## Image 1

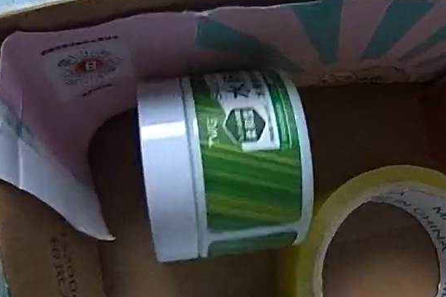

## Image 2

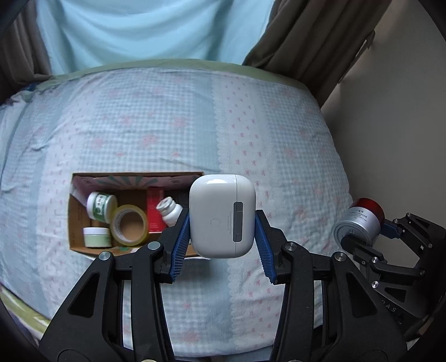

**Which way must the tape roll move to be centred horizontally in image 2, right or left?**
Right

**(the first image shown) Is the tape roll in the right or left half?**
Right

